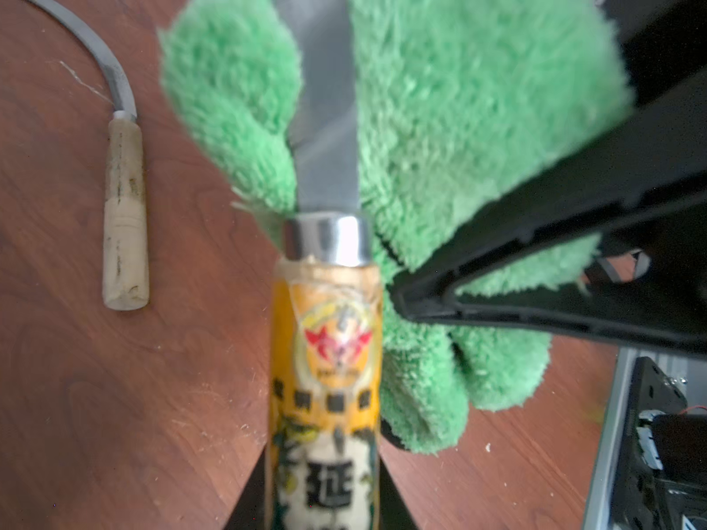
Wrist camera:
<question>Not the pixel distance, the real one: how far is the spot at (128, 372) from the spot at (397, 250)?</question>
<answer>Approximately 18.4 centimeters</answer>
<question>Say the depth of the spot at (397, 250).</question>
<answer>Approximately 6.5 centimeters</answer>
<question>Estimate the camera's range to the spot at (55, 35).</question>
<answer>Approximately 21.5 centimeters</answer>
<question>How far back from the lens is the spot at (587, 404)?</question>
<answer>Approximately 33.4 centimeters</answer>
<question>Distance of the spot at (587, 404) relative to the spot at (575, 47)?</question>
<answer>Approximately 38.5 centimeters</answer>
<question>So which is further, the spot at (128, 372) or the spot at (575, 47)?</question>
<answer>The spot at (128, 372)</answer>
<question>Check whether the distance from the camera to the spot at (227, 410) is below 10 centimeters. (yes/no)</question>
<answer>No</answer>
